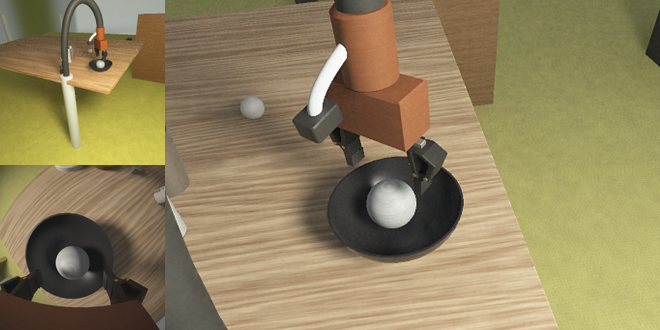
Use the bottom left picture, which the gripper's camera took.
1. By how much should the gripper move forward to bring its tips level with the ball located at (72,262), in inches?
roughly 0.7 inches
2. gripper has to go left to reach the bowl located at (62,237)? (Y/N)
Y
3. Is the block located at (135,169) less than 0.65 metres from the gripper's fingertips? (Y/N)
Y
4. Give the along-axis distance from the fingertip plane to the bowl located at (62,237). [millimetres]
roughly 83 millimetres
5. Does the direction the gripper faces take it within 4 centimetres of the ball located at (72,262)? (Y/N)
Y
